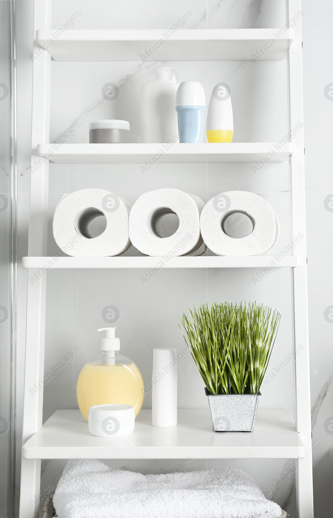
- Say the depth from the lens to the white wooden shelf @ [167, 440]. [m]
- The white wooden shelf @ [167, 440] sits about 1.016m away.
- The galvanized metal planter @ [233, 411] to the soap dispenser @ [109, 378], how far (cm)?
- ~19.1cm
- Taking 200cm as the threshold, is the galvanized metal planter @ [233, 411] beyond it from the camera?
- No.
